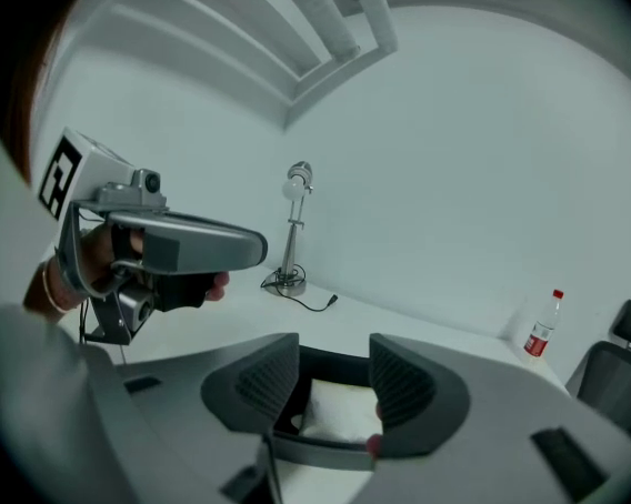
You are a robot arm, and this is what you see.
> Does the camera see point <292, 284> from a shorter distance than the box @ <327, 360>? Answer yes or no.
No.
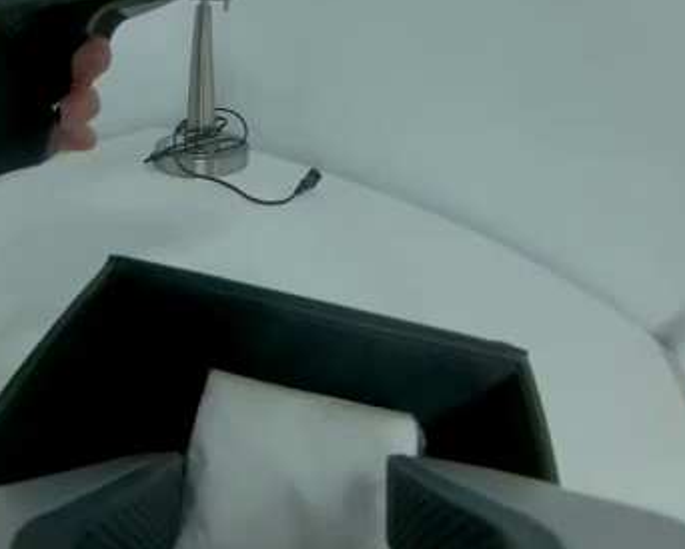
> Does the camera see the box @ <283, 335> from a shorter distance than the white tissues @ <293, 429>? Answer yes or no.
No.
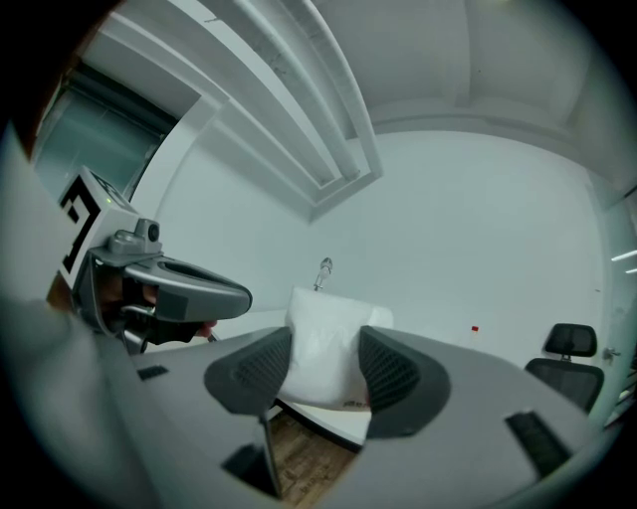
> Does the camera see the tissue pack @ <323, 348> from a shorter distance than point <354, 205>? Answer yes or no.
Yes.
